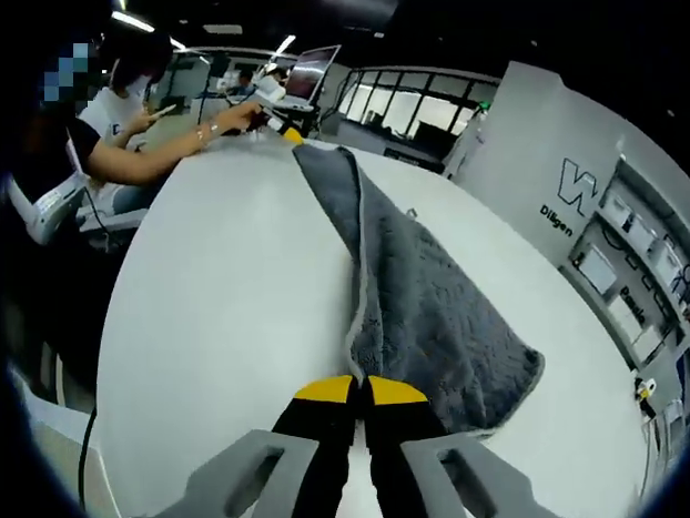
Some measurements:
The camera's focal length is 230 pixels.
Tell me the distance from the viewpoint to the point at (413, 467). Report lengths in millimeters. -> 42 mm
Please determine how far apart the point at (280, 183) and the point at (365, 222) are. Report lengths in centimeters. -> 17.3 cm
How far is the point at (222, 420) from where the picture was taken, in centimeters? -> 10.0 cm
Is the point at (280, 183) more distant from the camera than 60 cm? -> no
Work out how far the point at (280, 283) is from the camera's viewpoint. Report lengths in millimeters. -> 206 mm
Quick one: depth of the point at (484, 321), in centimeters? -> 23.6 cm
